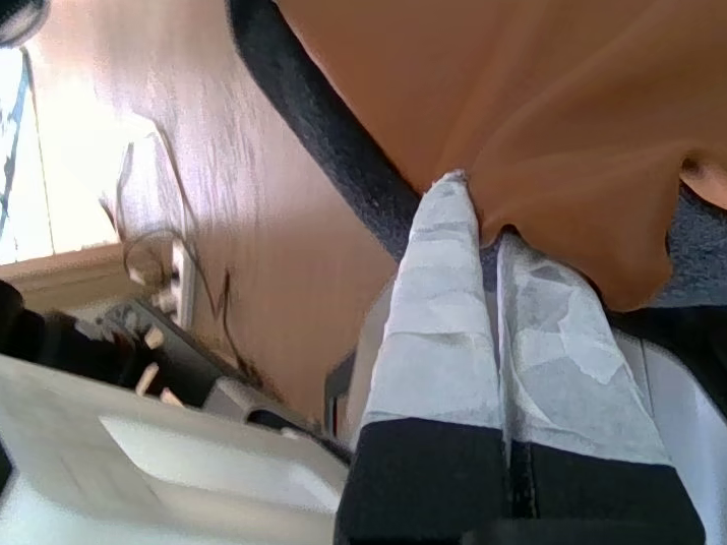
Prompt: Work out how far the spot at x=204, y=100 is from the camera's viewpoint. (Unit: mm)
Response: Approximately 1300 millimeters.

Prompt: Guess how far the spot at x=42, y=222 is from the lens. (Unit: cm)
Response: Roughly 243.4 centimeters.

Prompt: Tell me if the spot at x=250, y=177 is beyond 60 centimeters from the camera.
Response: Yes.

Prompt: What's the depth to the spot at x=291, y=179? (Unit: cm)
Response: Close to 111.6 centimeters.

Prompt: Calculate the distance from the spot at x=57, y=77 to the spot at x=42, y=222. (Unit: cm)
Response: Estimated: 62.6 centimeters.

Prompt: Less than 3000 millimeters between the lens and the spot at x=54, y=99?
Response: Yes.

